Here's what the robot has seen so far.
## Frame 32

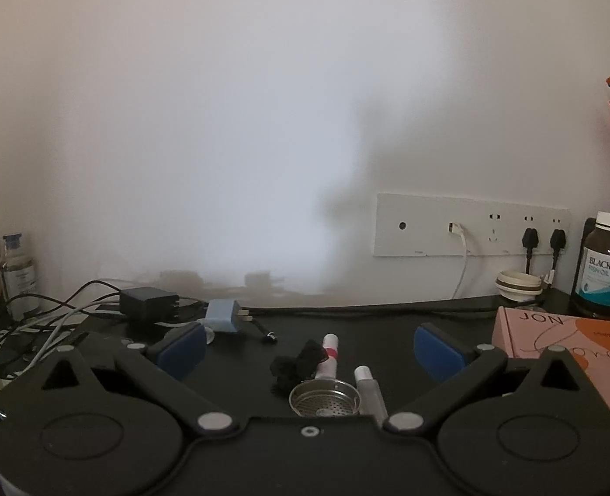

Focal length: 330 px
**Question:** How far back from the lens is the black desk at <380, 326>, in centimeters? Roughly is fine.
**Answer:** ~39 centimeters

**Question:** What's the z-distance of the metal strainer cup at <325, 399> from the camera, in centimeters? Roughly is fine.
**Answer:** ~24 centimeters

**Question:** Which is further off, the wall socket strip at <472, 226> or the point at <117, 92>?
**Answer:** The wall socket strip at <472, 226>

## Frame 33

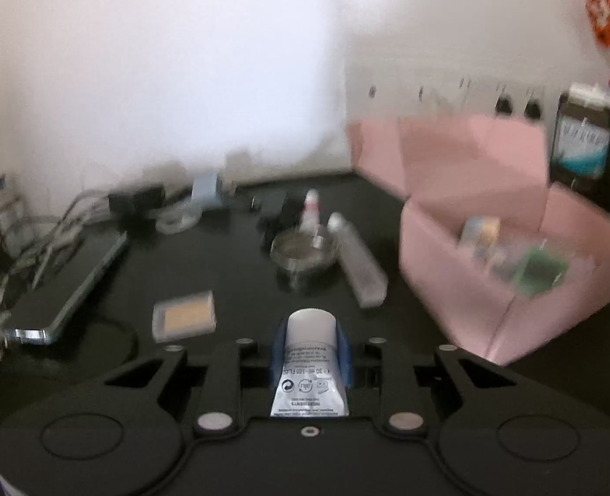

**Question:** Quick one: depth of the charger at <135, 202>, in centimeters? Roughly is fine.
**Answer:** ~35 centimeters

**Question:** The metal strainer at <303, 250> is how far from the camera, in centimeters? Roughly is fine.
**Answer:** ~28 centimeters

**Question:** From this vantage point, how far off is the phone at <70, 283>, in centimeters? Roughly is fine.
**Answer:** ~24 centimeters

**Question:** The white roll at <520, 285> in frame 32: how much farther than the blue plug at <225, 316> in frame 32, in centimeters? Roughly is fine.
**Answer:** ~8 centimeters

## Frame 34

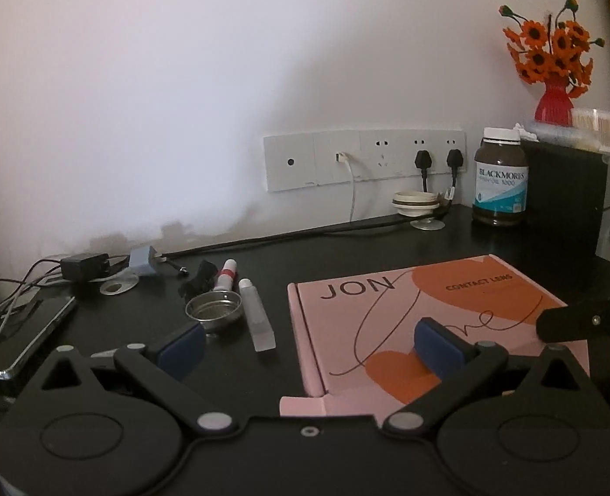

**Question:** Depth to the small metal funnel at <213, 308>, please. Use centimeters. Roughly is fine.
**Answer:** ~30 centimeters

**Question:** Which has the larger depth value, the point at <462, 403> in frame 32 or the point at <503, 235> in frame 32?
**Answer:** The point at <503, 235> in frame 32

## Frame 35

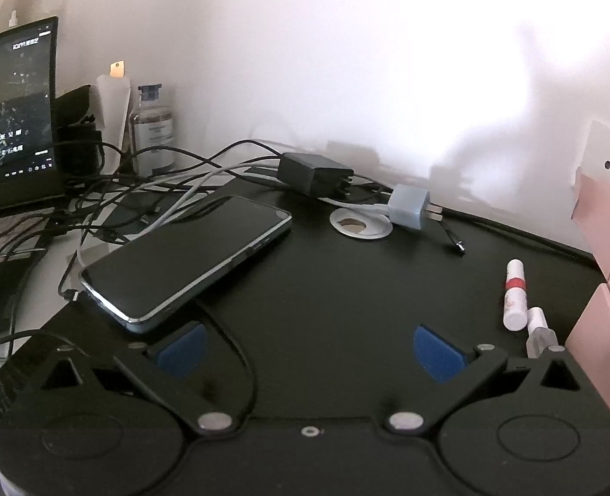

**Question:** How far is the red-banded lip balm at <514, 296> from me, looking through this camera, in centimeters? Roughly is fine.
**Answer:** ~19 centimeters

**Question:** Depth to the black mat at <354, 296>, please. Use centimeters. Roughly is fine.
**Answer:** ~21 centimeters

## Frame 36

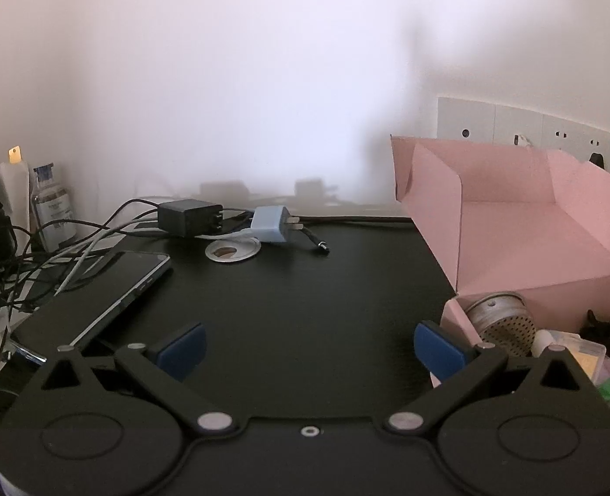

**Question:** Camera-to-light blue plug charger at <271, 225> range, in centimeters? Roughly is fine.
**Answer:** ~32 centimeters

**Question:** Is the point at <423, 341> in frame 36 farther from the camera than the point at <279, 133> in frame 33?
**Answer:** No

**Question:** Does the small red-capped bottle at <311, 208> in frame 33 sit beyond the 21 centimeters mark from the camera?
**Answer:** Yes

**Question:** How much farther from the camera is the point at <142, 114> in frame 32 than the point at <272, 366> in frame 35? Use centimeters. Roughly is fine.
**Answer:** 23 centimeters

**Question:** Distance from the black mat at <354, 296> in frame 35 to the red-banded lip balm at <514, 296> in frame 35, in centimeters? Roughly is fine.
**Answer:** ~12 centimeters

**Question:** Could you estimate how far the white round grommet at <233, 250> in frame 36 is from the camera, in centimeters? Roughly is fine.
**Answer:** ~33 centimeters

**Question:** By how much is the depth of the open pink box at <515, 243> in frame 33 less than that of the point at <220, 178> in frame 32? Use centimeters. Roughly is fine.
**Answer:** 20 centimeters

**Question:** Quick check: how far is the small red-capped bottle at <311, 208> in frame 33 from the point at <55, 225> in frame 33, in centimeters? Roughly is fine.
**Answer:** ~44 centimeters

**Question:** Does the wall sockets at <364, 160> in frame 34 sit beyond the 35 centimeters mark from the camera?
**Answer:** Yes

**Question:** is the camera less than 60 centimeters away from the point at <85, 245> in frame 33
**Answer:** Yes

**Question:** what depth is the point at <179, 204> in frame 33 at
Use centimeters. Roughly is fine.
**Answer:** ~39 centimeters

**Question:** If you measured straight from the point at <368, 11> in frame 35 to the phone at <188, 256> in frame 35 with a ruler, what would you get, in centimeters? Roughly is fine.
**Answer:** ~32 centimeters

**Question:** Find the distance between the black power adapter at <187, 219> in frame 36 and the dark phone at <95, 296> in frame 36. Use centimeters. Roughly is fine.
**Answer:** ~13 centimeters

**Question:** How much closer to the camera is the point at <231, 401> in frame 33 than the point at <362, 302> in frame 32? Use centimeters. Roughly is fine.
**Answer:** 40 centimeters

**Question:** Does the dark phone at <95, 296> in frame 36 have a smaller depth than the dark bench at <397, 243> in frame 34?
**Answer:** Yes

